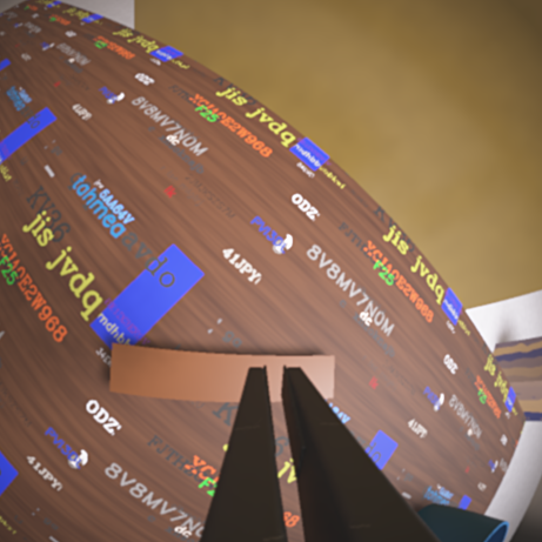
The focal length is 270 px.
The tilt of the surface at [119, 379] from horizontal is 0 deg.
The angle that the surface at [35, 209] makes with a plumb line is 90 deg.
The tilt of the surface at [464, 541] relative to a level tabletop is 89 deg.
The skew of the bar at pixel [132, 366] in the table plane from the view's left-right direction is 1 deg.
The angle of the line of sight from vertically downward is 24 deg.
